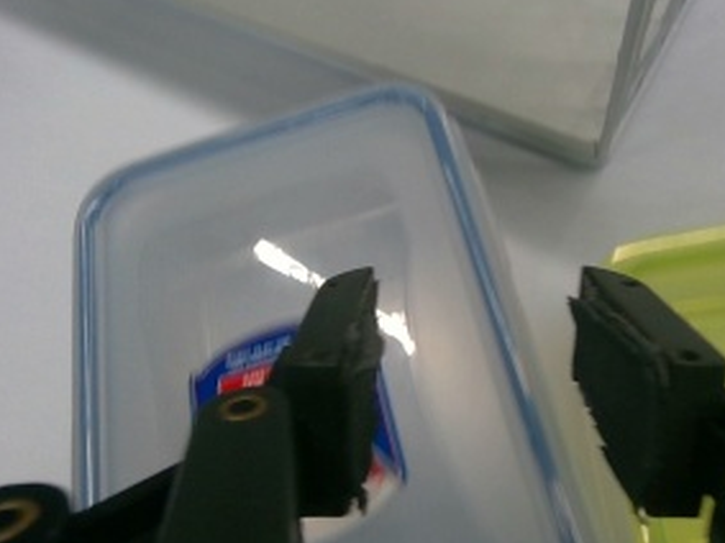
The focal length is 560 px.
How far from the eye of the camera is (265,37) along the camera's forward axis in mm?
298

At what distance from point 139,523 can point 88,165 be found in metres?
0.270

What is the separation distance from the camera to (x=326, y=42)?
0.900 feet

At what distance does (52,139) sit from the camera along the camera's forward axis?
0.311m

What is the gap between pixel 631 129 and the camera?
22.5 centimetres

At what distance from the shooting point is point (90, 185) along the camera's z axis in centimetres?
29.2

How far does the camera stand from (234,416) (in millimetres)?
70

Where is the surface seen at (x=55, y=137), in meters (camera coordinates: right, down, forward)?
(-0.158, -0.070, 0.311)

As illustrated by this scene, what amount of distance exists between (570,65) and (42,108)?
0.275m

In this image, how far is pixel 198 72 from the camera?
30.3cm

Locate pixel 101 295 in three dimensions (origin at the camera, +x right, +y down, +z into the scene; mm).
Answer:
(-80, 8, 182)

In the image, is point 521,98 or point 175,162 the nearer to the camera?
point 175,162

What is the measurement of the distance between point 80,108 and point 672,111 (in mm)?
294

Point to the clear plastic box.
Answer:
(272, 347)

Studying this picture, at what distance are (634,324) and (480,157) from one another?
0.173 m

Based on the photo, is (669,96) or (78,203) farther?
(78,203)

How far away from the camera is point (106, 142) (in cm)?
30.1

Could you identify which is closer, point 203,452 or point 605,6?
point 203,452
